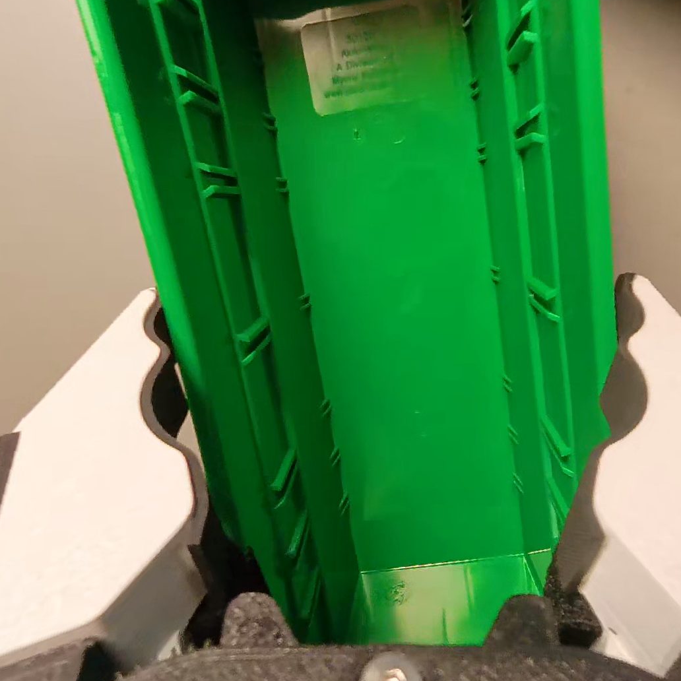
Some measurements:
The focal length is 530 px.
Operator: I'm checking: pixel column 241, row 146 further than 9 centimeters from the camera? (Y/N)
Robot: Y.
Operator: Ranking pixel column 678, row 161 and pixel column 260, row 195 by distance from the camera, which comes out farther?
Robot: Pixel column 678, row 161.
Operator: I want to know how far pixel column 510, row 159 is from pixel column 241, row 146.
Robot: 8.0 centimeters.
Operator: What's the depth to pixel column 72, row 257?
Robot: 28.9 centimeters.
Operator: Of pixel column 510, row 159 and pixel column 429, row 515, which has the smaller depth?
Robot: Pixel column 510, row 159.
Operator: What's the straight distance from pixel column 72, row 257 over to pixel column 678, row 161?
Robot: 30.5 centimeters.
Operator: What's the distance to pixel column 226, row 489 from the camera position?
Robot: 13.6 centimeters.
